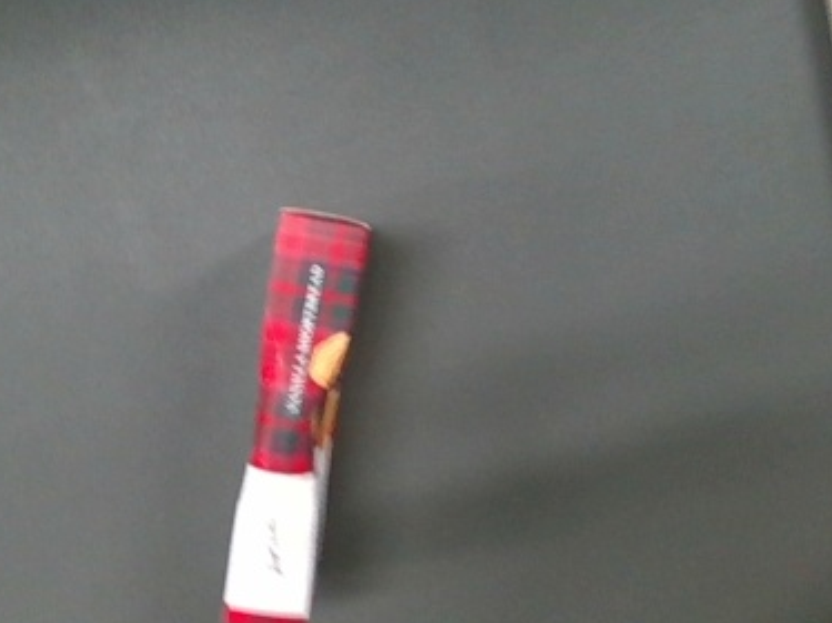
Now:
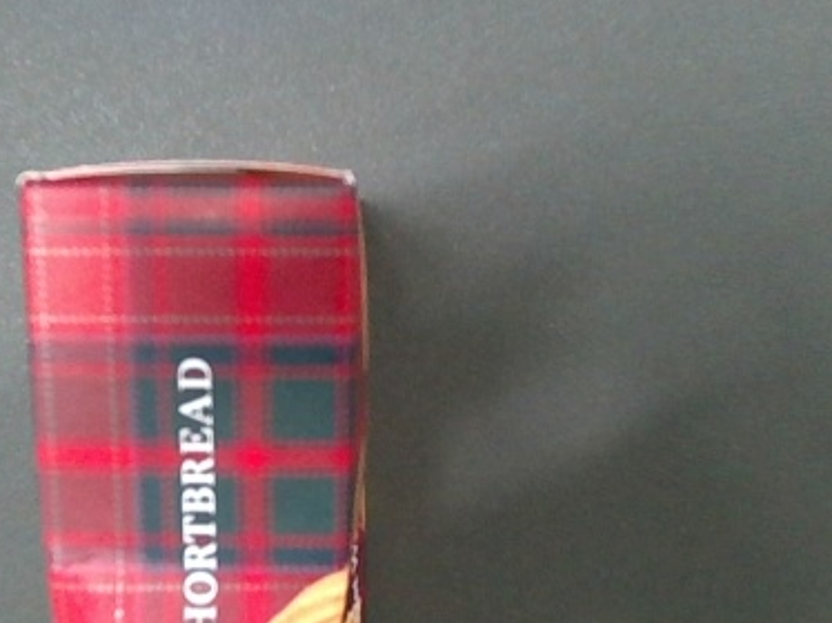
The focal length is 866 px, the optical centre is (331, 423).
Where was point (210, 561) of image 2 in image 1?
[309, 322]
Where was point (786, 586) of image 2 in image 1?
[521, 421]
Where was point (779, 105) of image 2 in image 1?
[541, 218]
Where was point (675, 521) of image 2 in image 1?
[477, 384]
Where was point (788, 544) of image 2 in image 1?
[524, 402]
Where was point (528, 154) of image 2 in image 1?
[438, 219]
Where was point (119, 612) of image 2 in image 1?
[281, 336]
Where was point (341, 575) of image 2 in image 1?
[345, 336]
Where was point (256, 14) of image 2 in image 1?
[339, 144]
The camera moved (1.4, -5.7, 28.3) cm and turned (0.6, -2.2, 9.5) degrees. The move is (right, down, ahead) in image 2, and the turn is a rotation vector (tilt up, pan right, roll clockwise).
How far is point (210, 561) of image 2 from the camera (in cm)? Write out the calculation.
Match in image 1: (309, 322)
Lens distortion: small
With the camera's turn undone = (309, 322) rotated by (-0.6, 2.2, -9.5) degrees = (327, 333)
Shift in y = 333 - 561 = -228 px
Pixels from centre = 333 - 423 = -90 px
Depth = (focal length * move down - pixels from centre * move ahead) / shift = (866 * (-5.7) - (-90) * 28.3) / (-228) = (-4936.2 - (-2547)) / (-228) = -2389.2 / (-228) = 10.5 cm
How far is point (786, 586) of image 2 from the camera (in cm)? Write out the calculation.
Match in image 1: (521, 421)
Lens distortion: small
With the camera's turn undone = (521, 421) rotated by (-0.6, 2.2, -9.5) degrees = (554, 396)
Shift in x = 554 - 786 = -232 px
Pixels from centre = 554 - 331 = 223 px
Depth = (focal length * move right - pixels from centre * move ahead) / shift = (866 * 1.4 - 223 * 28.3) / (-232) = (1212.4 - 6310.9) / (-232) = -5098.5 / (-232) = 22.0 cm
